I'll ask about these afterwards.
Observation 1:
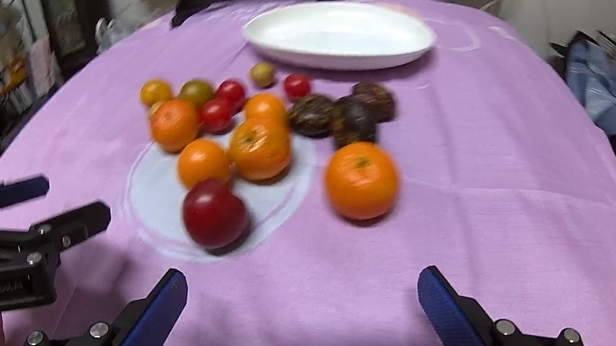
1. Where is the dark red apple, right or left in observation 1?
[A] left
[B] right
A
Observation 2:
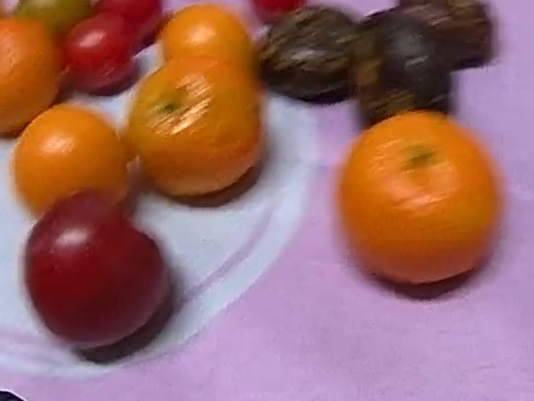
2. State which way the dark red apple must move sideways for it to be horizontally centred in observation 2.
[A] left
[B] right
B
